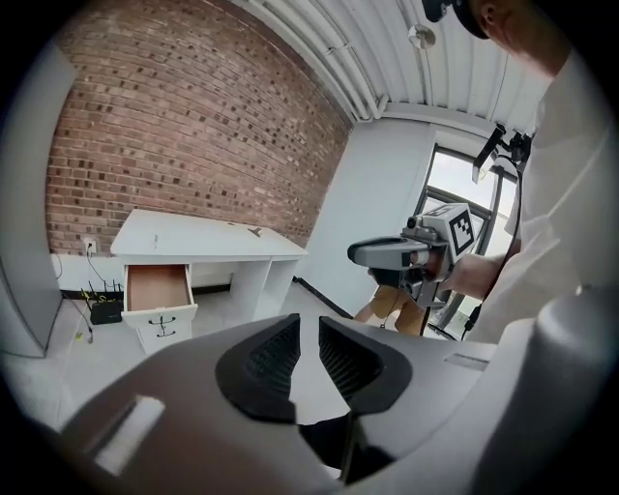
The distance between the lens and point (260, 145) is 1.10 meters.
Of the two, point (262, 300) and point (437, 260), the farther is point (262, 300).
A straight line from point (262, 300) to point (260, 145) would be 1.48 meters long.
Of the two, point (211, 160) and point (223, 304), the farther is point (223, 304).
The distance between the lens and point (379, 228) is 1.63 meters.
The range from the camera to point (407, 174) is 1.43 meters.
